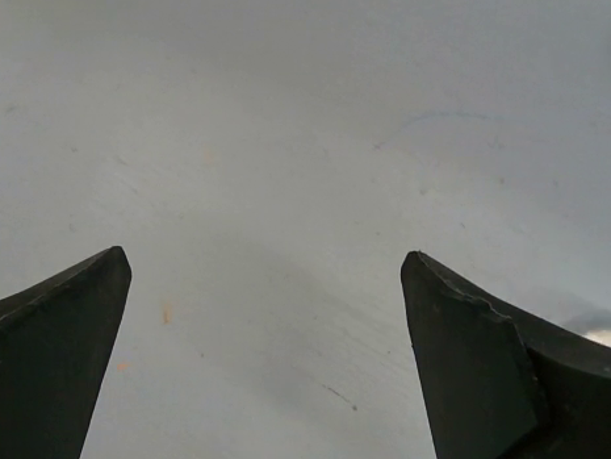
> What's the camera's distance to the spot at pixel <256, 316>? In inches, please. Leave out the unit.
11.8
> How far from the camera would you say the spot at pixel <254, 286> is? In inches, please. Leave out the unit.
12.1
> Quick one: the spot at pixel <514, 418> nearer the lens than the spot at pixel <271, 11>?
Yep
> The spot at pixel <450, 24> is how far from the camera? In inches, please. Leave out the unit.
13.8
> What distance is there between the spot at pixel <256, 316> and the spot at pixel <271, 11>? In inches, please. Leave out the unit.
8.7
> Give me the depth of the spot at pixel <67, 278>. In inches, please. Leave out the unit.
4.5
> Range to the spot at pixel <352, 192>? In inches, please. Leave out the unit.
12.5
